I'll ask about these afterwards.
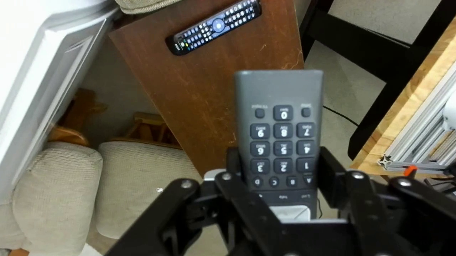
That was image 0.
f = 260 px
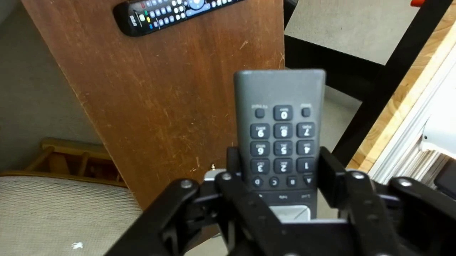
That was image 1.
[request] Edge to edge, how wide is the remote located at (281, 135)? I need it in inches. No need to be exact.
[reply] 2in
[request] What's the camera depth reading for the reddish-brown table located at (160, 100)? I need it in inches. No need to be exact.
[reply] 18in
